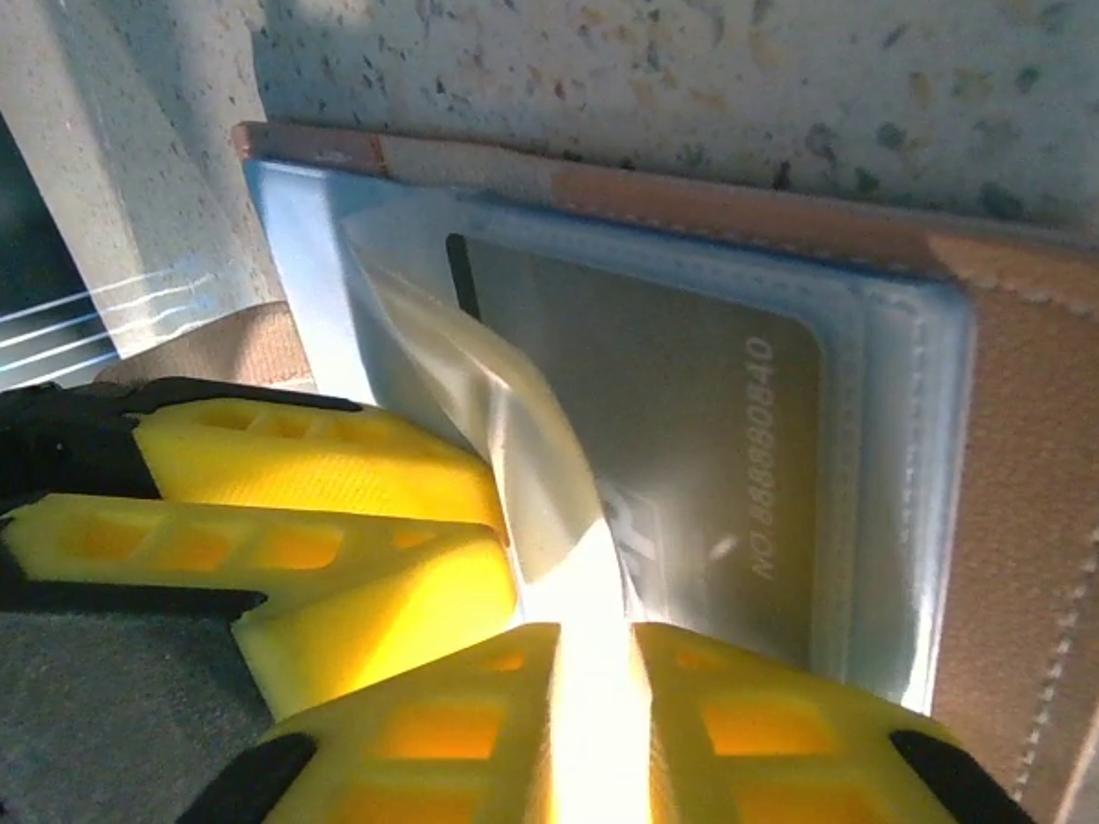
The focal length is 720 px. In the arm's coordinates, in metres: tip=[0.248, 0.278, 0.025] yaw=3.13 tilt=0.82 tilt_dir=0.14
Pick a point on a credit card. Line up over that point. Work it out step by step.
Credit card: pixel (676, 439)
Spot straight below the gripper: (649, 615)
Offset right in the picture ≈ 0.004 m
Offset up in the picture ≈ 0.033 m
Picture right, in the arm's axes = (cos(yaw), sin(yaw)) = (cos(3.13), sin(3.13)) = (-1.000, 0.012)
Picture up, in the arm's axes = (-sin(yaw), cos(yaw)) = (-0.012, -1.000)
Move = offset right · picture right + offset up · picture up = 0.004 · (-1.000, 0.012) + 0.033 · (-0.012, -1.000) = (-0.004, -0.033) m
Target = tip + move = (0.248, 0.278) + (-0.004, -0.033) = (0.244, 0.245) m
Length of the move = √((-0.004)² + (-0.033)²) = 0.033 m
Lined up to begin with (within 0.02 m)? 0.033 ≥ 0.02, so no
